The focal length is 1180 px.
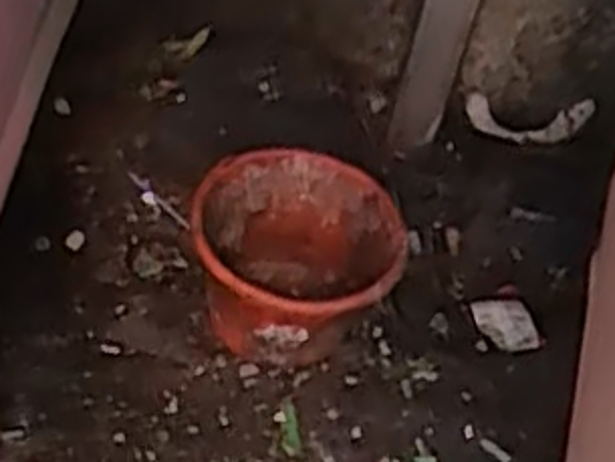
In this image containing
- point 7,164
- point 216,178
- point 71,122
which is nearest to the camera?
point 7,164

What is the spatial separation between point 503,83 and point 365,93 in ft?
0.686

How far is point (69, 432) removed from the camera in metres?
1.478

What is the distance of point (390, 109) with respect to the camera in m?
1.757

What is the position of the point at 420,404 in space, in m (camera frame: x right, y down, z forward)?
(0.143, 0.227, 1.585)

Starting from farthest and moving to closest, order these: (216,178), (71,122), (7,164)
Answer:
(71,122)
(216,178)
(7,164)

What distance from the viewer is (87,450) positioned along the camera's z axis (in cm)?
146.7

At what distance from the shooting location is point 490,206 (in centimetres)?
172.4

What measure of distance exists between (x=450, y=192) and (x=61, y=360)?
0.604 m

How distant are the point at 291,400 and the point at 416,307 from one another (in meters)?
0.250

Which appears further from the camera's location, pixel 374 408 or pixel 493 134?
pixel 493 134

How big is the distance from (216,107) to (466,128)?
0.380m

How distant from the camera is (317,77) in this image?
1759mm

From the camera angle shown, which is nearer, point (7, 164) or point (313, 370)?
point (7, 164)

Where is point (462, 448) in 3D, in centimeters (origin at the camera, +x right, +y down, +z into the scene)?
(19.2, 27.7, 155.3)

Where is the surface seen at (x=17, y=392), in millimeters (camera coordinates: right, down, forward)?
(-373, 209, 1484)

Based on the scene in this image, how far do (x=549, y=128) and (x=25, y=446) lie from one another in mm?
896

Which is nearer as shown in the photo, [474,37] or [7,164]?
[7,164]

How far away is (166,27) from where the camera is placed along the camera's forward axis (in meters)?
1.720

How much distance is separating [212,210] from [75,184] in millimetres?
229

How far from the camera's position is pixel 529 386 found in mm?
1611

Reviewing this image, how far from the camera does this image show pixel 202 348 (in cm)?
156.2

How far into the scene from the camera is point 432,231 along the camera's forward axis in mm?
1716
